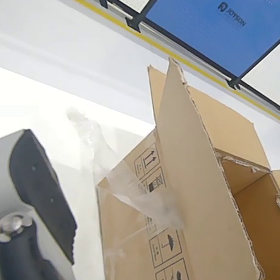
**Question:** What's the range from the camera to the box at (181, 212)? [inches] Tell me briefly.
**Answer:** 11.4 inches.

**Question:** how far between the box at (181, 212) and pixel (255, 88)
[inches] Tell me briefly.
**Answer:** It comes to 138.8 inches.

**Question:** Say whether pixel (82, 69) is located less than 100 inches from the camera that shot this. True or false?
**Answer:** True

